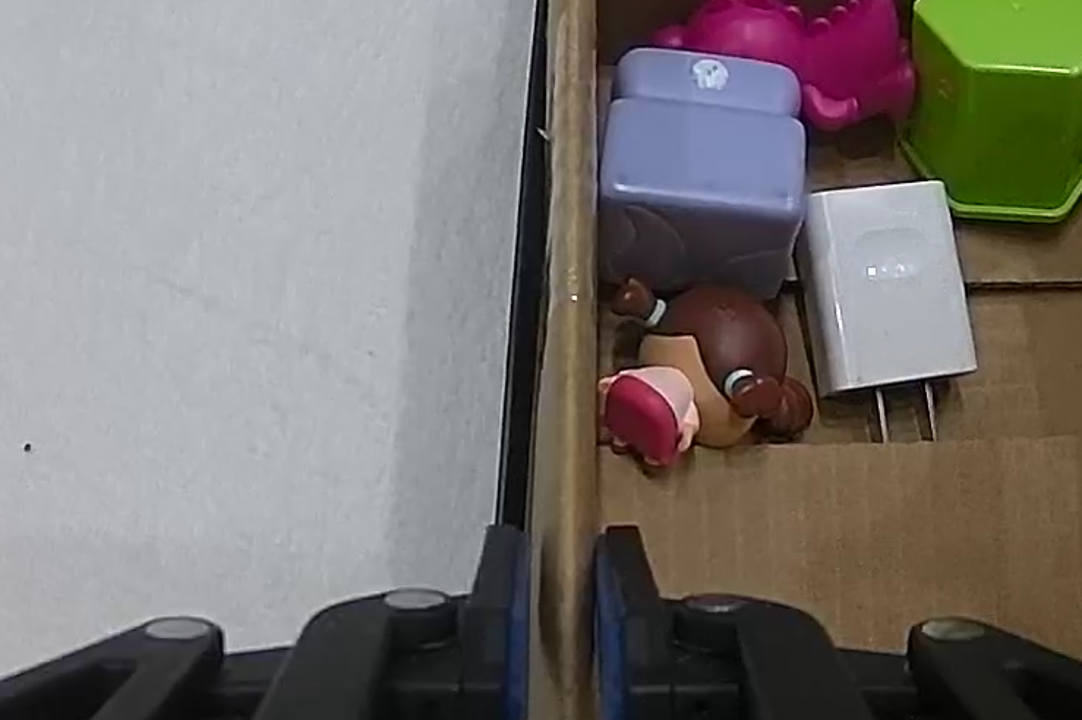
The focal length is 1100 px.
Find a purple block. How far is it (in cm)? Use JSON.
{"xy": [703, 173], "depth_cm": 21.0}
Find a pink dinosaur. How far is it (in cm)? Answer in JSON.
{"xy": [813, 34], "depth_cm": 24.3}
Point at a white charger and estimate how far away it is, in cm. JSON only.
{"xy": [889, 283], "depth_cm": 22.7}
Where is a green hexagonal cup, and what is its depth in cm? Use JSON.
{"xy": [1013, 78], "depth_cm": 22.0}
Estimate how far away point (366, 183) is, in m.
0.269
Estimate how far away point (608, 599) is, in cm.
11.5
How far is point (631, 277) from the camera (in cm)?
22.8
